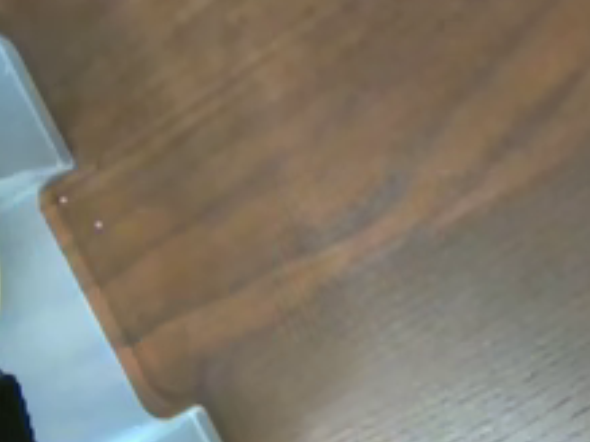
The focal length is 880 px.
depth of the spot at (445, 384)
31.8 cm

Any idea how far the spot at (537, 308) is from the spot at (109, 195)?
16.8 cm

The spot at (537, 308) closer than 50 cm to the lens? Reply YES or NO.
YES

Camera distance of the spot at (440, 119)?
30.7 cm

What's the range from the camera to the spot at (136, 1)?
33.9 cm

what is distance between the spot at (136, 1) and the spot at (440, 119)
12.5 cm

The spot at (486, 273) closer than 60 cm to the lens? Reply YES or NO.
YES

